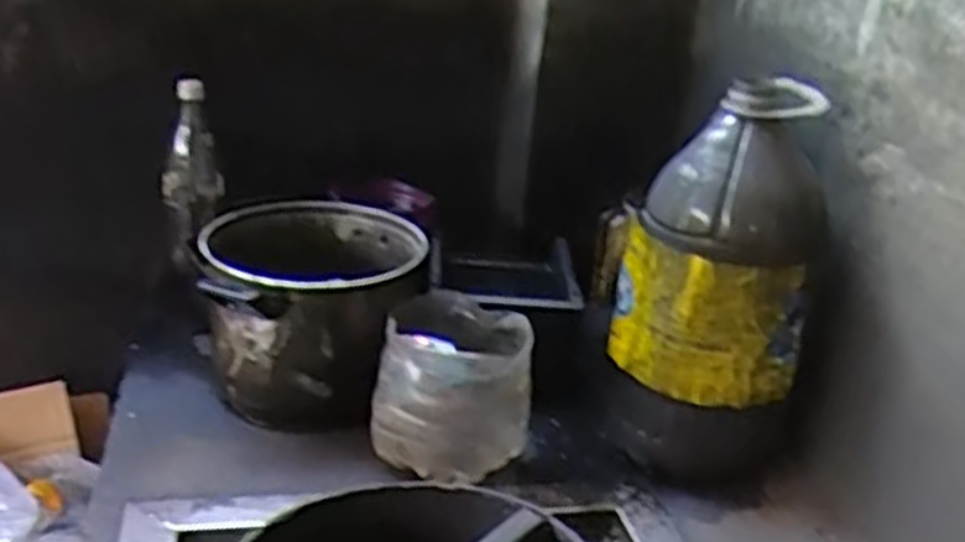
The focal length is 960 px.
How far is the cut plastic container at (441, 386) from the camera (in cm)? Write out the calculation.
Edges: (449, 291), (449, 483)
Actual size ≈ 20.7 cm
Size in pixels = 483 - 291 = 192 px
Depth = focal length · actual size / size in pixels = 960 · 20.7 / 192 = 103.5 cm
